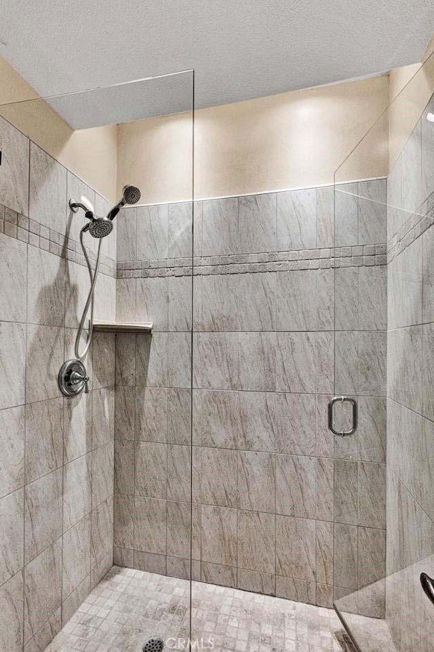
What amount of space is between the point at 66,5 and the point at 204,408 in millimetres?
1814

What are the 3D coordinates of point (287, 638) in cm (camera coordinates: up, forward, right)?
(-140, 161, 32)

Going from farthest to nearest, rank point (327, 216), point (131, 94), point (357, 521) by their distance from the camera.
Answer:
point (327, 216) → point (357, 521) → point (131, 94)

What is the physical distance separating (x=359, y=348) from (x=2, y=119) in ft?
5.07

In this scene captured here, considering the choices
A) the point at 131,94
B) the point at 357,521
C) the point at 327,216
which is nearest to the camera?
the point at 131,94

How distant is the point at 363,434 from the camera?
139cm

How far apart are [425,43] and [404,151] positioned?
0.65m

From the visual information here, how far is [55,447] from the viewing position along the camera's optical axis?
4.01 feet

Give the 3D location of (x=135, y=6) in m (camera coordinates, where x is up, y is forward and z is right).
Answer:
(1.12, 1.26, -0.29)

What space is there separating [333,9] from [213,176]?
3.11ft

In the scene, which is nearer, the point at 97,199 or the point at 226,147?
the point at 97,199

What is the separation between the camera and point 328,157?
6.29ft

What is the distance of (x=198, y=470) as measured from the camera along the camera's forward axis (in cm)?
202

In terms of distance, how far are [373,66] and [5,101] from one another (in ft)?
5.08

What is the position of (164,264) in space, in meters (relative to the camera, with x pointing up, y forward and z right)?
(0.20, 1.15, -0.17)

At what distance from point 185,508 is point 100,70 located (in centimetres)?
180

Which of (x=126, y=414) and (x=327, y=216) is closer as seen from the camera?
(x=126, y=414)

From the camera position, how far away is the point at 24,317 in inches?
47.9

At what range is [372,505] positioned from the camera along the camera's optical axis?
4.38 ft

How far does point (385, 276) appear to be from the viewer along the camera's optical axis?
4.17 feet

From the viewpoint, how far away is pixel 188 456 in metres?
1.19

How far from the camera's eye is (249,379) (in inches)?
77.9

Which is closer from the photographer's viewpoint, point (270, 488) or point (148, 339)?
point (148, 339)
